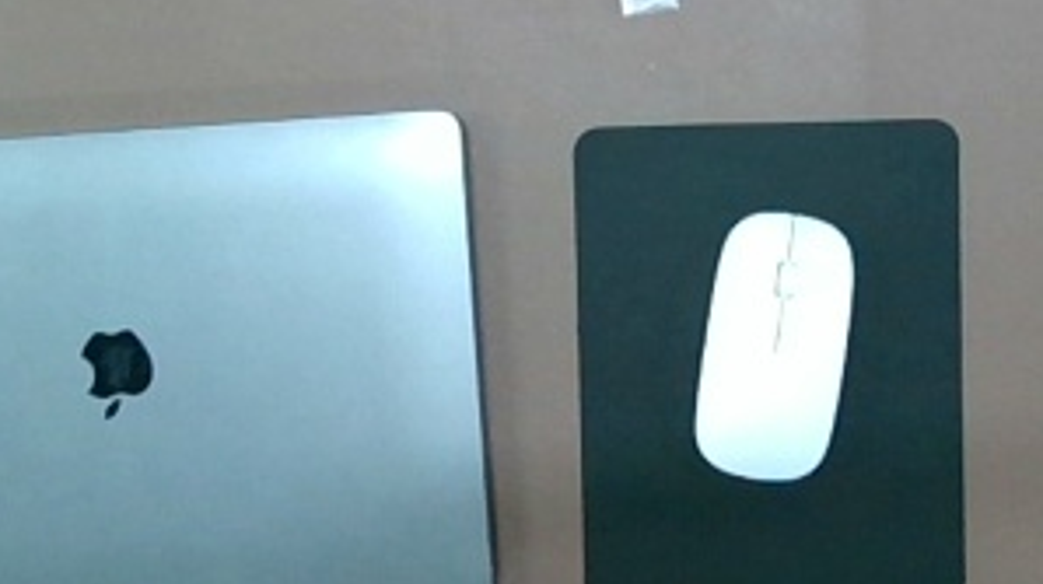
If the photo were rotated 180 degrees, which side of the closed silver laptop would the white mouse be on, right or left?

left

From the camera's view, which way should the white mouse not be slid if it is meant to get closer to the closed silver laptop sideways: left or right?

right

